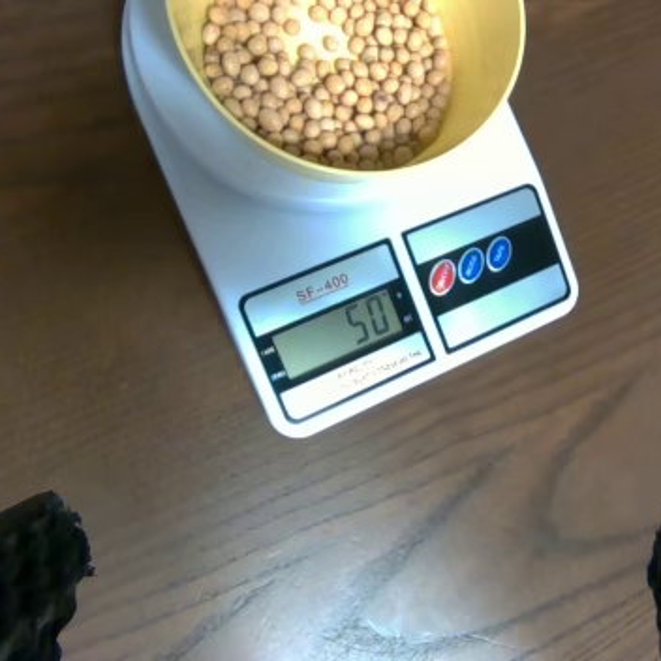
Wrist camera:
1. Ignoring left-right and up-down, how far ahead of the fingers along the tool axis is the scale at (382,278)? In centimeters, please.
~16.5cm
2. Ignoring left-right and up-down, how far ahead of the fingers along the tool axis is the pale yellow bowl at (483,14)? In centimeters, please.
~18.5cm
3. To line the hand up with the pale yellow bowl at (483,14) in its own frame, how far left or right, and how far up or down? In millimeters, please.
41mm right, then 76mm up
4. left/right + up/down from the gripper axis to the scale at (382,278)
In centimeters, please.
0.4cm right, then 2.3cm down
